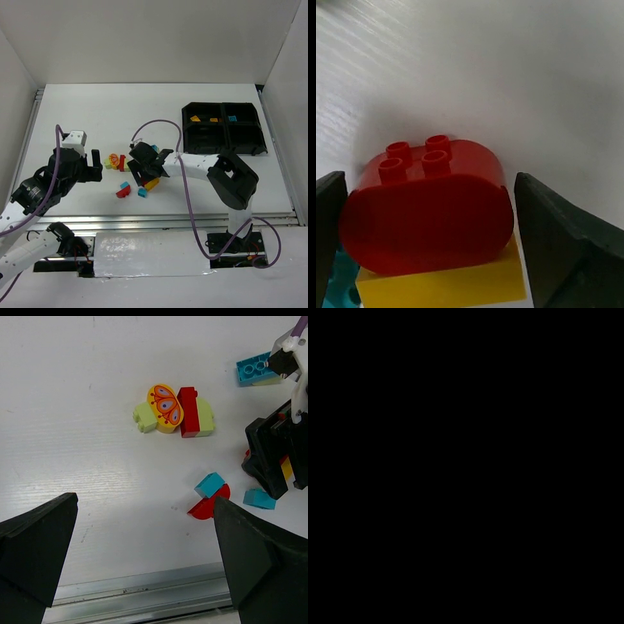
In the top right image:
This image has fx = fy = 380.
### Straight-line distance, gripper fingertips to the red brick at pixel column 426, row 208?
Close to 29 millimetres.

